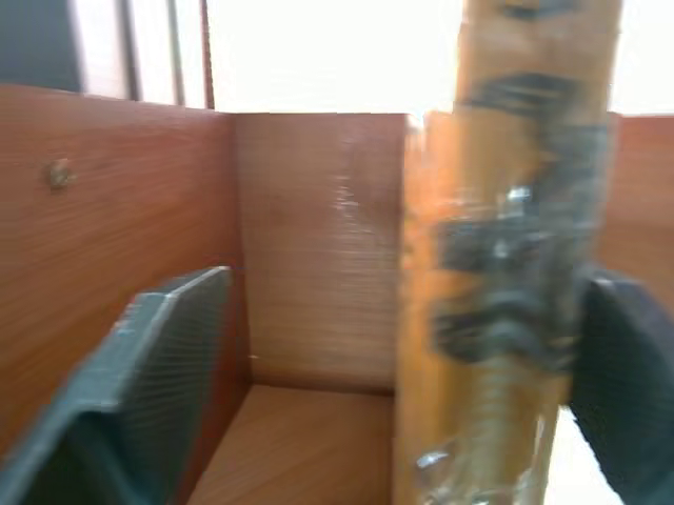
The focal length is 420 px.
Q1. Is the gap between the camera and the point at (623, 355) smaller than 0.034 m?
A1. No

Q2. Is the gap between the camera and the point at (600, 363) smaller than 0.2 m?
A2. Yes

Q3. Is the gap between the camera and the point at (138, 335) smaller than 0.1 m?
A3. Yes

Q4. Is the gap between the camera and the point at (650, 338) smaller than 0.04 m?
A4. No

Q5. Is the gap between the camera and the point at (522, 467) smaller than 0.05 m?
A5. No

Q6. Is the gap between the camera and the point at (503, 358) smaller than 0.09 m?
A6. Yes

